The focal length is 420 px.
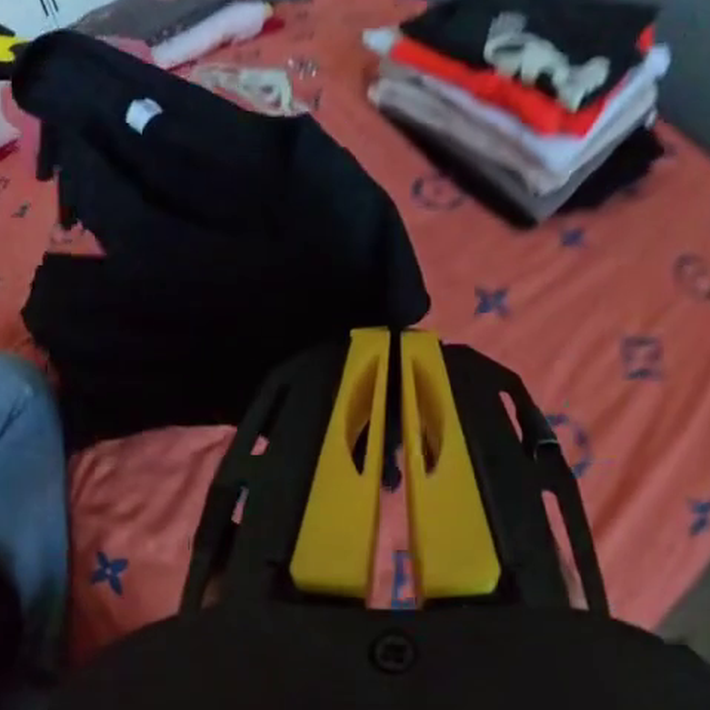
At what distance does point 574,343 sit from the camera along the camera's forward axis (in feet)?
1.439

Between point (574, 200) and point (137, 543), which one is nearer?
point (137, 543)

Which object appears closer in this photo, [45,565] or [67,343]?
[45,565]

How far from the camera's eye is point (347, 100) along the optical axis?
2.201 ft

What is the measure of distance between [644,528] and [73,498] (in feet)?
2.025

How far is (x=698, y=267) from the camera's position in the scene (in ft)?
1.515

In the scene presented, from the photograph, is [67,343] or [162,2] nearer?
[67,343]

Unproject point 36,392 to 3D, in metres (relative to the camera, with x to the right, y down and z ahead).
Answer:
(-0.368, 0.048, 0.404)

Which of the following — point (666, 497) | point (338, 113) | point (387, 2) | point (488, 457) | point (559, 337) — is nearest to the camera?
point (488, 457)

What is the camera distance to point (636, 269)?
1.557ft

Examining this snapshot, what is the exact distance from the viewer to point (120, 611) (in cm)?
35.1

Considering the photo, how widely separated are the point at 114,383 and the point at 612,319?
0.597 m

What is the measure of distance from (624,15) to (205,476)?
734mm

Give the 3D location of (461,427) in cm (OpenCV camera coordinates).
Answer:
(2.2, 1.6, 8.5)

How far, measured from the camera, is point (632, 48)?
33.9cm

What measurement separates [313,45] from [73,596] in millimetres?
1101

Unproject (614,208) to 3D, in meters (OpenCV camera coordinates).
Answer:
(0.388, -0.216, 0.524)

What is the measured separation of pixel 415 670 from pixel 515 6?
0.667 metres

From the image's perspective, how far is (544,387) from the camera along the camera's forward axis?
420 mm

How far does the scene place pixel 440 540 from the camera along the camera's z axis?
0.215 ft

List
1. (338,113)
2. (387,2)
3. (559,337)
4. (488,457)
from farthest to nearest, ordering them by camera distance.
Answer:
(387,2), (338,113), (559,337), (488,457)

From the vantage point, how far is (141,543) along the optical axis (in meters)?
0.382

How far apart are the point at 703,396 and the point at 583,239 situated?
263 mm
